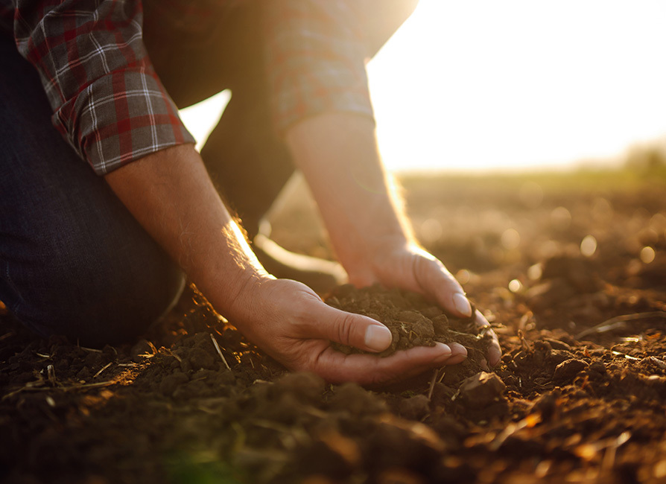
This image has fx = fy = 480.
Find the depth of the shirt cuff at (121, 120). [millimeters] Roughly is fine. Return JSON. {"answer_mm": 418}
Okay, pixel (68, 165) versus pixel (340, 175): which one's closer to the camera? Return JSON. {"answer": "pixel (68, 165)"}
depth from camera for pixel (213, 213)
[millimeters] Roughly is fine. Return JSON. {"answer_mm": 428}
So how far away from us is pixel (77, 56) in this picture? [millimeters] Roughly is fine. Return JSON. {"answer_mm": 418}
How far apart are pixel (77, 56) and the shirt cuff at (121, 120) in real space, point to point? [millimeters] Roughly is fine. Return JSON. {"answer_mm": 68}
